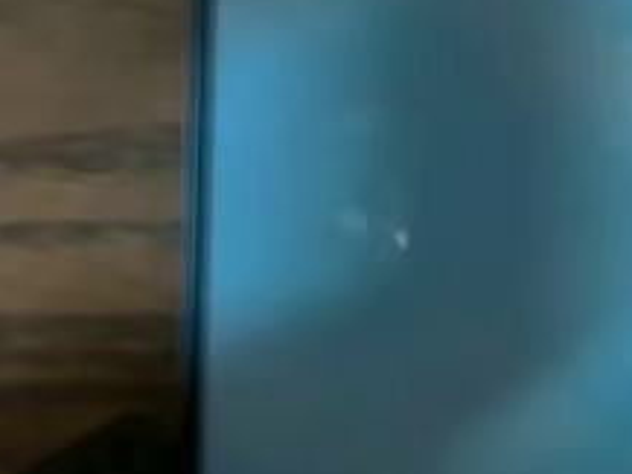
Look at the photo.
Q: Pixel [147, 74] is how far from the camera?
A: ~4.0 in.
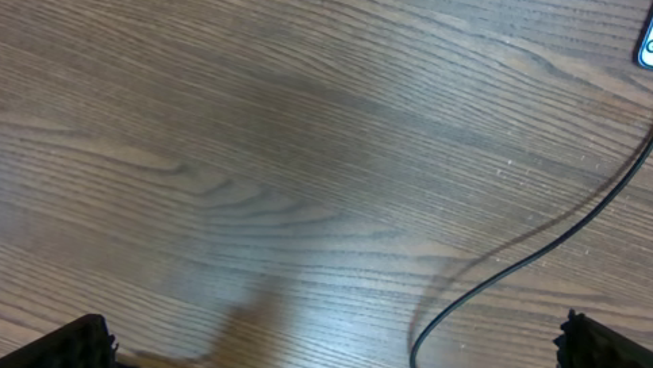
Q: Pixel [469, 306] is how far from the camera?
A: ~14.4 in.
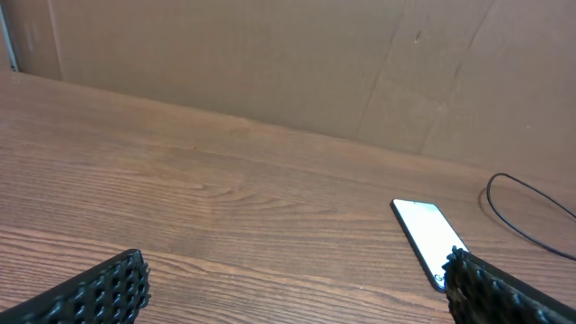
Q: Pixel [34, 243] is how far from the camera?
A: ~10.6 in.
